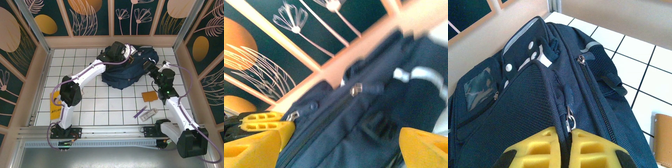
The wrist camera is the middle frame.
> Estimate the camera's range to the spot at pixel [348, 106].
189 millimeters
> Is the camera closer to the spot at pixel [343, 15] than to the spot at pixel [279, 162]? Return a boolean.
False
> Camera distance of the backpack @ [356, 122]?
184 millimeters
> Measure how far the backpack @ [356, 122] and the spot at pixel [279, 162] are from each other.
111 millimeters
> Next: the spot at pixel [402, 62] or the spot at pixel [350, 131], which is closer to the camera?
The spot at pixel [350, 131]
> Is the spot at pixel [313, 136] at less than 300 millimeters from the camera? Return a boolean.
True
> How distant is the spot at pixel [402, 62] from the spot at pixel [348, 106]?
115 millimeters
